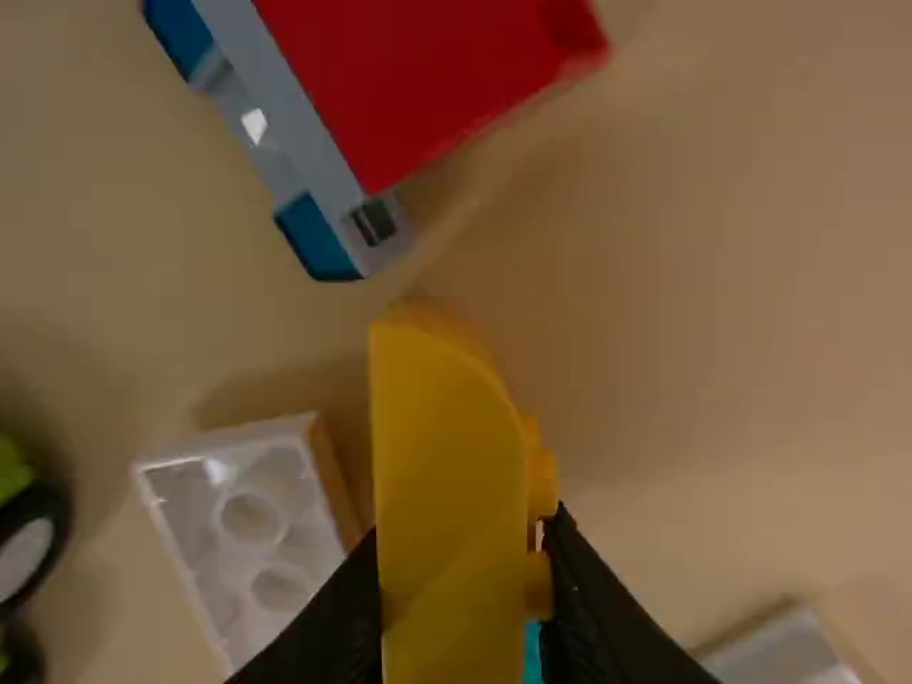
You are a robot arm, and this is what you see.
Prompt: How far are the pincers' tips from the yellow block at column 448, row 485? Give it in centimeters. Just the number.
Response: 3.2

